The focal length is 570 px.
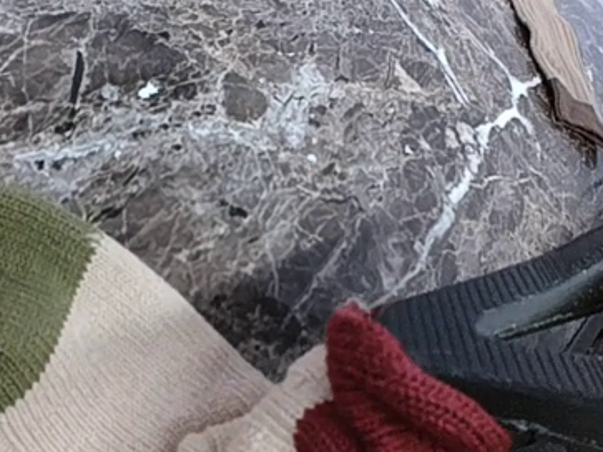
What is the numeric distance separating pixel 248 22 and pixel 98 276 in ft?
0.341

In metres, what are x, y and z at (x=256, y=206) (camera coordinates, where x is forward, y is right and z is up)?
(0.148, -0.012, 0.005)

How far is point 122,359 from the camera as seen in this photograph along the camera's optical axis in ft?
0.355

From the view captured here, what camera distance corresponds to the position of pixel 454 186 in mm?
208

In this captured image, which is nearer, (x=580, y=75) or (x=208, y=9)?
(x=208, y=9)

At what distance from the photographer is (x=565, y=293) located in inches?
3.57

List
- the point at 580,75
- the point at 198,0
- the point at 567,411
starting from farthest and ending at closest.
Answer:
the point at 580,75, the point at 198,0, the point at 567,411

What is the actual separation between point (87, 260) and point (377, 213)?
0.094 m

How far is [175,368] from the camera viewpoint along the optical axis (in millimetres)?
114

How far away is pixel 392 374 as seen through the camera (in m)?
0.076

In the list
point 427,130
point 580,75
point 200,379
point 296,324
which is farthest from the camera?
point 580,75

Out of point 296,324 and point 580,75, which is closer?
point 296,324

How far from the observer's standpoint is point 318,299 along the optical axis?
5.81 inches

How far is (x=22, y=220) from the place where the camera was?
10.5 cm

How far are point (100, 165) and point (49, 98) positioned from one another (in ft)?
0.069

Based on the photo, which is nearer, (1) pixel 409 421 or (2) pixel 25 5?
(1) pixel 409 421

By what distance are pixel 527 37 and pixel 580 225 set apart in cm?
13.7

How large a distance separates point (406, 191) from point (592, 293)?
0.099 m

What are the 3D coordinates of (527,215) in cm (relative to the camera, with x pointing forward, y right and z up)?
(23.5, 9.8, 0.5)

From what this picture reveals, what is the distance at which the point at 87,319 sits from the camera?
0.353ft

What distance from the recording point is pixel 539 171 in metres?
0.261

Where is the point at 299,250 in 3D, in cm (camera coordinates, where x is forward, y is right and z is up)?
(15.1, 0.0, -0.6)

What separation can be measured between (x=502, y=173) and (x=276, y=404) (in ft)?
0.595
